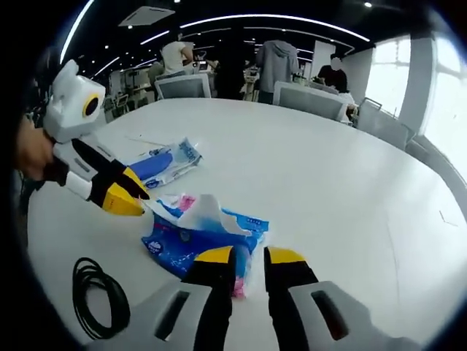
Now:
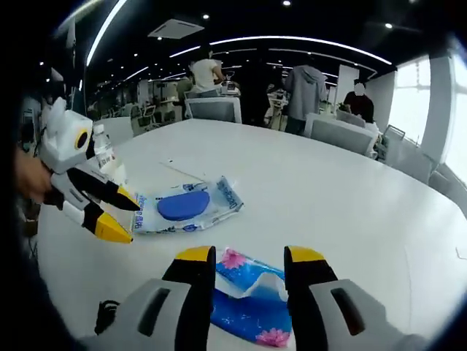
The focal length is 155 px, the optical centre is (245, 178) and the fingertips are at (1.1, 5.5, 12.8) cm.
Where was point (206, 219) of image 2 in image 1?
[167, 173]
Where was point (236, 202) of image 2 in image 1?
[194, 156]
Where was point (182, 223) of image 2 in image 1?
[145, 180]
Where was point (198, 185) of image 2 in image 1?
[162, 149]
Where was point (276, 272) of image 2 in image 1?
[236, 215]
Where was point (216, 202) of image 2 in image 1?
[178, 160]
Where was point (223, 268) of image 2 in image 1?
[179, 211]
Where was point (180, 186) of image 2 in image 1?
[147, 153]
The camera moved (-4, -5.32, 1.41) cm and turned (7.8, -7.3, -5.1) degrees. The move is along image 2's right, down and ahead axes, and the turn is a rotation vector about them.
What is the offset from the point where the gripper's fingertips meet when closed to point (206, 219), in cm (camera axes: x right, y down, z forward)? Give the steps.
In image 1: (167, 173)
Lens distortion: too large to triangulate
Estimated depth ≈ 25.5 cm
Right of the camera ≈ -6.7 cm
Down from the camera ≈ 7.0 cm
From the fingertips = (right, down, depth) - fingertips = (-6.7, 7.0, 25.5) - (1.1, 5.5, 12.8) = (-7.8, 1.5, 12.7) cm
Would closing now pinch that exact spot? no
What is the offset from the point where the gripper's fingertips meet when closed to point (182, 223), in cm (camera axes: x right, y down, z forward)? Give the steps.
In image 1: (145, 180)
Lens distortion: too large to triangulate
Estimated depth ≈ 24.6 cm
Right of the camera ≈ -11.1 cm
Down from the camera ≈ 7.7 cm
From the fingertips = (right, down, depth) - fingertips = (-11.1, 7.7, 24.6) - (1.1, 5.5, 12.8) = (-12.2, 2.2, 11.8) cm
Would closing now pinch that exact spot? no
